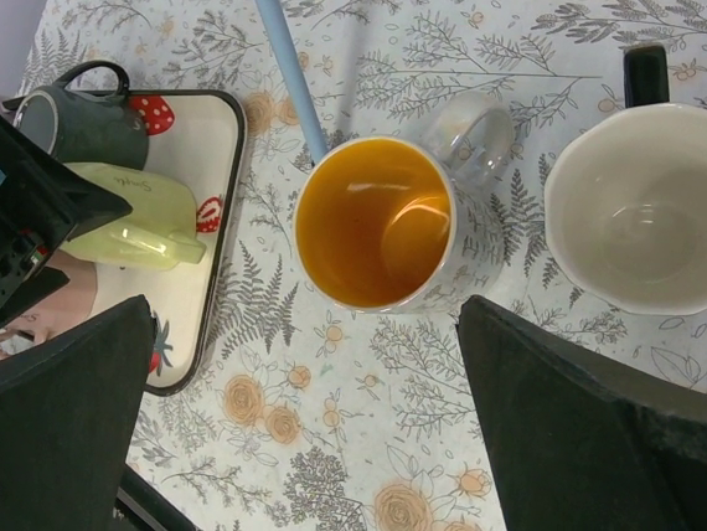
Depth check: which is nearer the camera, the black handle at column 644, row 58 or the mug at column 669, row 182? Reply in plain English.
The black handle.
